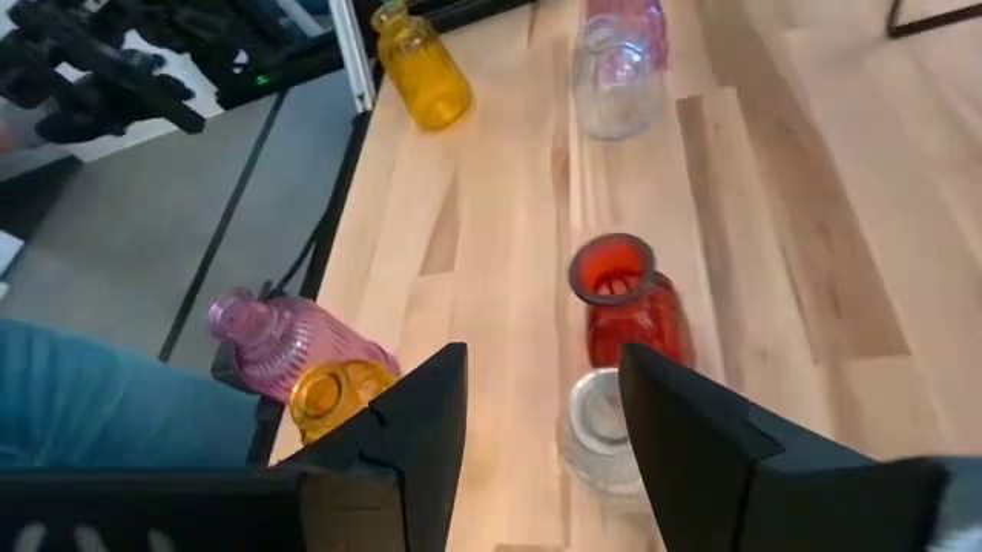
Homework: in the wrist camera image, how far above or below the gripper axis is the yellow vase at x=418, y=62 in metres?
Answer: Up by 0.081 m
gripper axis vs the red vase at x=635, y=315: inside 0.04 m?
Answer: No
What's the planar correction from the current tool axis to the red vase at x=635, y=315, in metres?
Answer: Right by 0.049 m, down by 0.037 m
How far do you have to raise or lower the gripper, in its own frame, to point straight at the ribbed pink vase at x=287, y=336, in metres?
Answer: Down by 0.076 m
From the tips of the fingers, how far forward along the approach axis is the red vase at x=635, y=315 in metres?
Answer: 0.105 m
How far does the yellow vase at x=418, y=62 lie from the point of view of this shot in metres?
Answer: 0.450 m
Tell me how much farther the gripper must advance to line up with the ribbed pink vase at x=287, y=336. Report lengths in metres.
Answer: 0.159 m
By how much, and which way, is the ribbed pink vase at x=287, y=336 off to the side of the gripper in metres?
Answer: Left by 0.134 m
